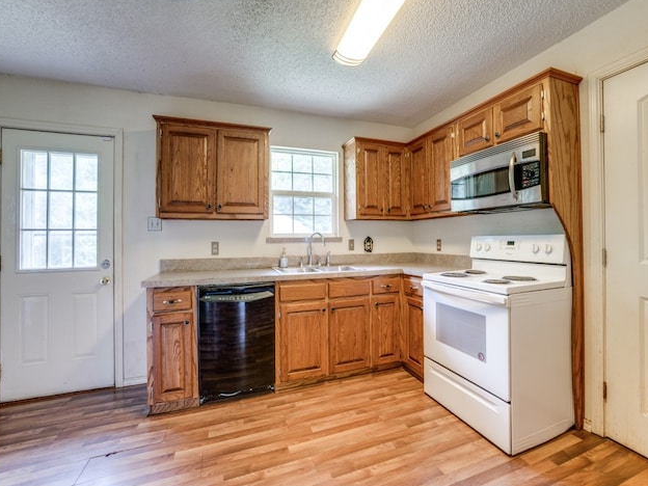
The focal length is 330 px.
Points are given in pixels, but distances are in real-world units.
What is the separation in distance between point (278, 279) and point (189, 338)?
74cm

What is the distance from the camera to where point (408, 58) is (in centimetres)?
235

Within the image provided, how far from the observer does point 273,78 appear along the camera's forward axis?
2577mm

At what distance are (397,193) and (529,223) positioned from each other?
1237 mm

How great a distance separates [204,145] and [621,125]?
9.17 ft

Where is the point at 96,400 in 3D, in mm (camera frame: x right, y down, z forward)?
(-1720, 1187, 2434)

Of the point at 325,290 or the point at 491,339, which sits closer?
the point at 491,339

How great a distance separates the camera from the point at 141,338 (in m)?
2.72

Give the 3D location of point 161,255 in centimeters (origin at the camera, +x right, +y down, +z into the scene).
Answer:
(-140, 11, 279)

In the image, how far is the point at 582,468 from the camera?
1729 mm

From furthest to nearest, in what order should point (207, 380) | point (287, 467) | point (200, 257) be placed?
point (200, 257) → point (207, 380) → point (287, 467)

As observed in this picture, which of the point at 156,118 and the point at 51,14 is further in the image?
the point at 156,118

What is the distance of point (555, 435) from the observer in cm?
196

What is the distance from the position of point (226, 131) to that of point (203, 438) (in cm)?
224

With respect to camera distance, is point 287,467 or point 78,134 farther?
point 78,134

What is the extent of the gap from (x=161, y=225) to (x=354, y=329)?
187 centimetres

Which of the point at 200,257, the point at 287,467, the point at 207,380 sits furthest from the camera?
the point at 200,257

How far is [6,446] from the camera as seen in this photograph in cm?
190

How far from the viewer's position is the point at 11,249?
242 centimetres

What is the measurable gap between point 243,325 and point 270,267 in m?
0.79

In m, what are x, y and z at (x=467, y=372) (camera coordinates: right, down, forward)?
(0.92, 0.83, 2.09)

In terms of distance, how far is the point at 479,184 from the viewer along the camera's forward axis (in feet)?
7.80

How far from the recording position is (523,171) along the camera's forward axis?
2.05 metres
